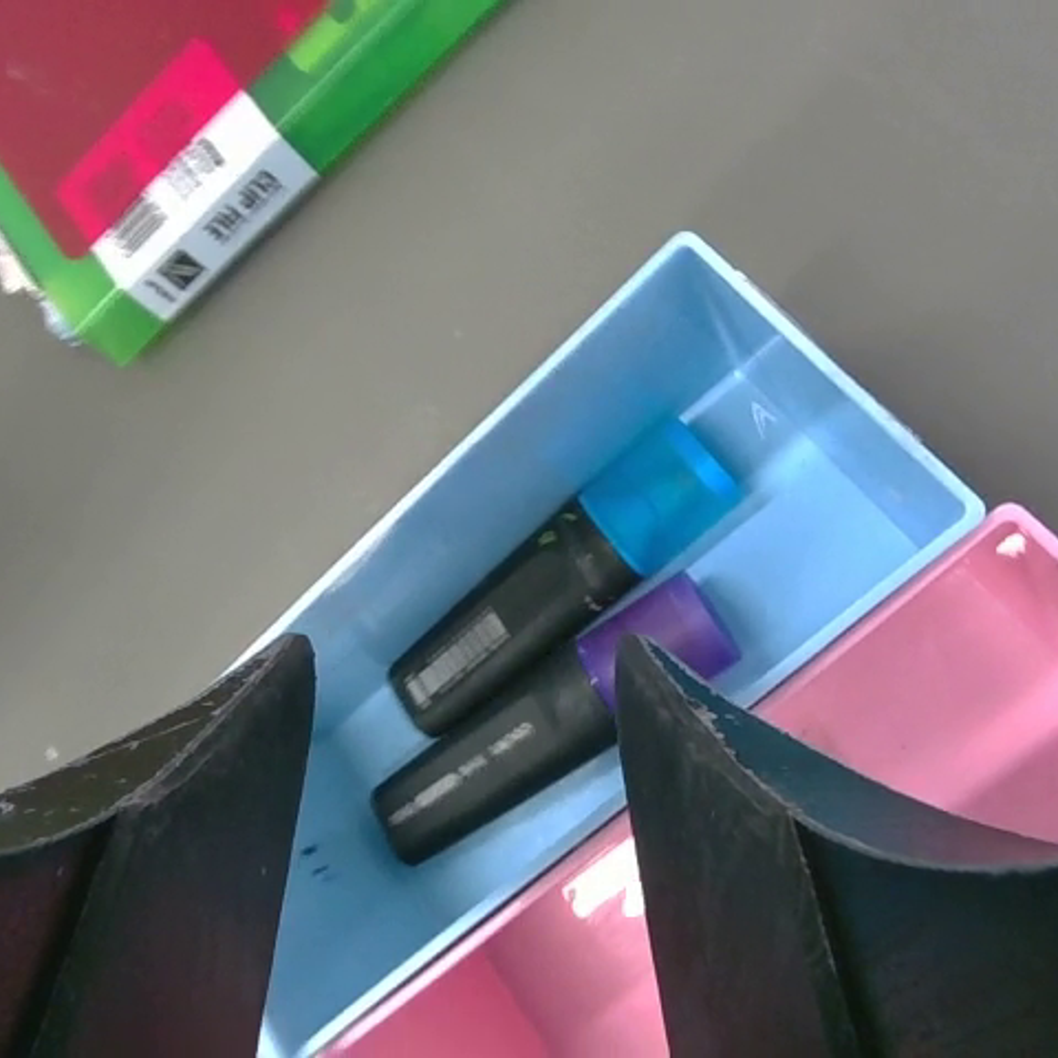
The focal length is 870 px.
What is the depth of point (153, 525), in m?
0.292
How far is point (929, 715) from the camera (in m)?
0.198
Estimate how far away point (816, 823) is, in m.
0.072
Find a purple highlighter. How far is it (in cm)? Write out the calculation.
Position in the image: (552, 721)
Edge pixels: (387, 828), (712, 613)
Apparent size = sqrt((712 - 387)**2 + (828 - 613)**2) = 390 px
Real size ~ 10.3 cm
Distance from the camera = focal length * real size / apparent size = 870 * 10.3 / 390 = 23.0 cm
